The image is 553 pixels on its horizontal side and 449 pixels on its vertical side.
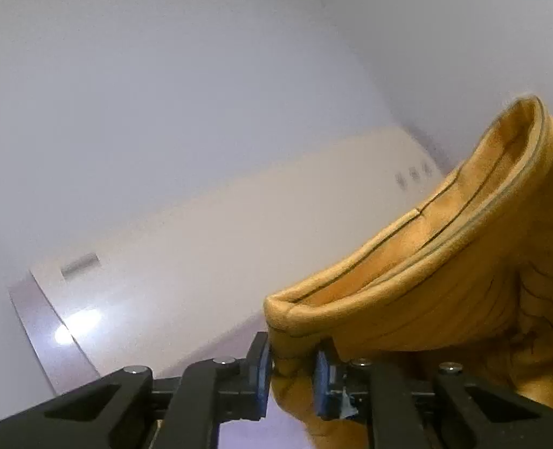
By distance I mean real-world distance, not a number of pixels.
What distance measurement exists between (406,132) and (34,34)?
1.705m

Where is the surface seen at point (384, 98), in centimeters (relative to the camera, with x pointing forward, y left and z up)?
(199.5, -55.4, 66.0)

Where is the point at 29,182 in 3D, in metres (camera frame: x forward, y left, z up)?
(1.026, 0.720, 0.134)

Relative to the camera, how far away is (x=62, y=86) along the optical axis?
1184mm

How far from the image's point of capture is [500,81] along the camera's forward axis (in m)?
1.542

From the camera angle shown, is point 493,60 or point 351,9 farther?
point 351,9

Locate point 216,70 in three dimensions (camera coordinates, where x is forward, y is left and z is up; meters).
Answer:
(1.528, 0.241, 0.616)

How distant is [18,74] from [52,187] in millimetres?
474

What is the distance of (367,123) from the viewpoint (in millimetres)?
1837

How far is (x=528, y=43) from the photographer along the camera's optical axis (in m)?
1.371

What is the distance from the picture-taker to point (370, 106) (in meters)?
1.904

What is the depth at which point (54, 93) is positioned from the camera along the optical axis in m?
1.161

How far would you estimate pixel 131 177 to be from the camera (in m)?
1.188

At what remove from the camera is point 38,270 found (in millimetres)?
928

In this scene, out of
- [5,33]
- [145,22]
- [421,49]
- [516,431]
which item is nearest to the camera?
[516,431]

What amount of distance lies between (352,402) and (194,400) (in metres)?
0.041

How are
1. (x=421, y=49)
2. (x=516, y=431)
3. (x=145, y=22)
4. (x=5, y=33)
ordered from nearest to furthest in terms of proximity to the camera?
(x=516, y=431)
(x=5, y=33)
(x=145, y=22)
(x=421, y=49)

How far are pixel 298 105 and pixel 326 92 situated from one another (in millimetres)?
217

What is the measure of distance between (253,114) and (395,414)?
5.004 ft

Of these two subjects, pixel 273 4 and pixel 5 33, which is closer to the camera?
pixel 5 33

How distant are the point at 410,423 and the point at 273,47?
187.8 centimetres

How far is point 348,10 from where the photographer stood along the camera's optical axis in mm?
1974
